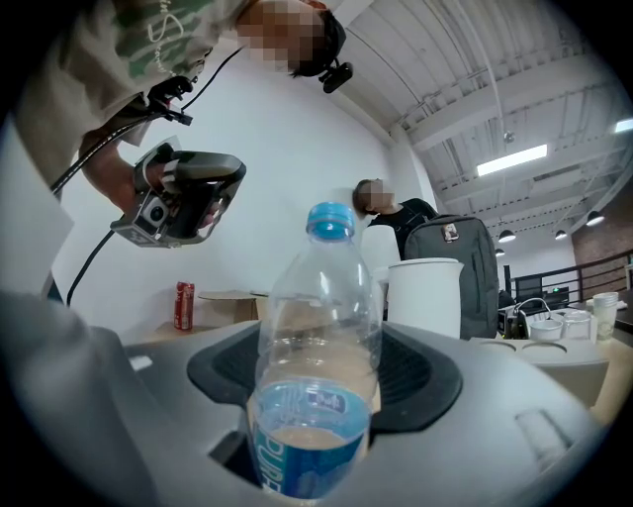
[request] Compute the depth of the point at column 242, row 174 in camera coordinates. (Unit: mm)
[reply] 151 mm
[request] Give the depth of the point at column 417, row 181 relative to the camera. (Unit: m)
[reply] 1.256 m
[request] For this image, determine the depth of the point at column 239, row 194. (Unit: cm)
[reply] 54.9 cm
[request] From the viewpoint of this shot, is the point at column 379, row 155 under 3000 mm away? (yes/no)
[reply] yes
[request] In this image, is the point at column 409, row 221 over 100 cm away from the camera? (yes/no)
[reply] no
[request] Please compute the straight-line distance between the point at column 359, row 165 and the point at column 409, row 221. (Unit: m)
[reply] 0.666 m
